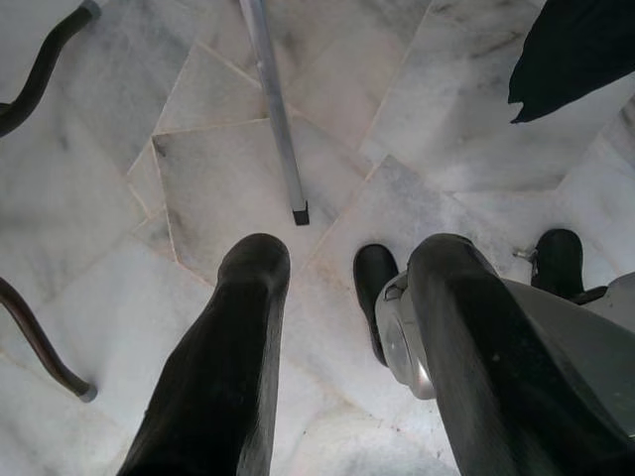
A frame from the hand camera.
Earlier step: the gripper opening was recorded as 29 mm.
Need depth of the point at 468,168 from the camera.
605 mm
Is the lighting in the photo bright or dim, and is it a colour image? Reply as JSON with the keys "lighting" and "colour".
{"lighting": "dim", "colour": true}
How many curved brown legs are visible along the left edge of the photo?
There are two curved brown legs along the left edge.
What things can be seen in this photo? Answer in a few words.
Black gripper fingers, marble floor, metal leg, curved brown legs, dark cloth, grey rounded object.
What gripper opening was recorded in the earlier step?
The gripper opening was recorded as 29 mm.
